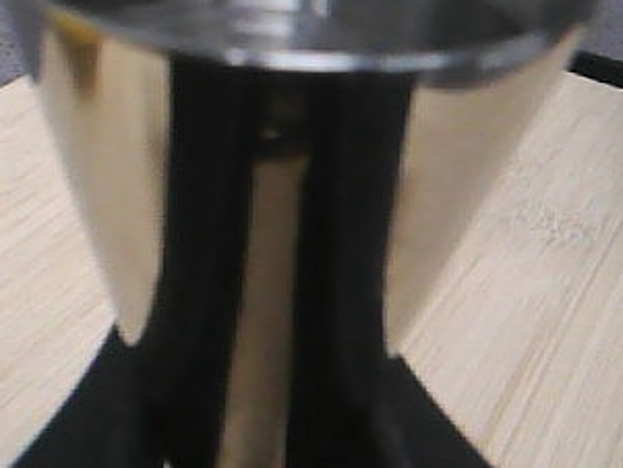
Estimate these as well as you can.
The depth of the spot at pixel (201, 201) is 66 mm.
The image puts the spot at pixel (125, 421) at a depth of 90 mm.
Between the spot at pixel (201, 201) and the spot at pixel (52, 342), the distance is 151 mm.
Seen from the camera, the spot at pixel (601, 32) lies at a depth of 396 mm.
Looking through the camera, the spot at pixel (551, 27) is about 83 mm away.
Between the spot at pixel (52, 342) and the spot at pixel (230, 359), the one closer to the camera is the spot at pixel (230, 359).
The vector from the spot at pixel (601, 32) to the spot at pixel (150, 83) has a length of 365 mm.
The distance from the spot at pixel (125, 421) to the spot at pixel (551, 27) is 49 mm.
